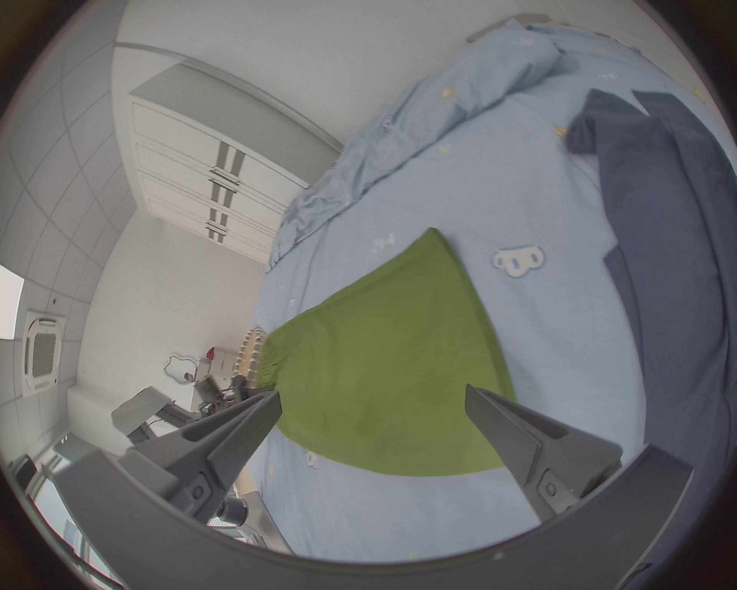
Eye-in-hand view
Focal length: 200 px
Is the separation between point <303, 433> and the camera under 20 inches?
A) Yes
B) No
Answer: A
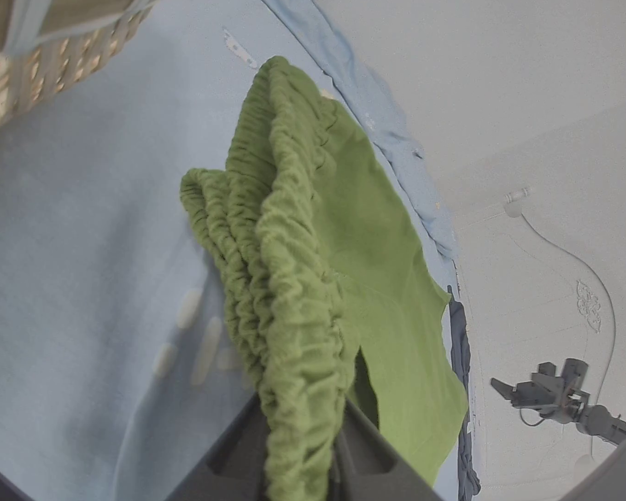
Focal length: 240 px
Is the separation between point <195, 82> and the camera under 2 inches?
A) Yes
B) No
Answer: B
